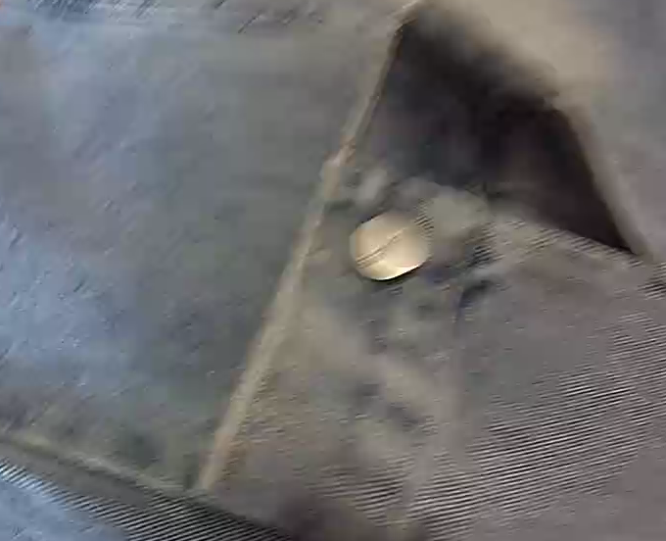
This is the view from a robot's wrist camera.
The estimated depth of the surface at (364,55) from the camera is 17 cm.
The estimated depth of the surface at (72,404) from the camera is 13 cm.
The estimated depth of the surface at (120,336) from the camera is 14 cm.
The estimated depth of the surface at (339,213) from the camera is 15 cm.
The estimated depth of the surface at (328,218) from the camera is 15 cm.
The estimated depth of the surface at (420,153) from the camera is 16 cm.
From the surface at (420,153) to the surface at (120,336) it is 9 cm.
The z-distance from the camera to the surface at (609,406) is 15 cm.
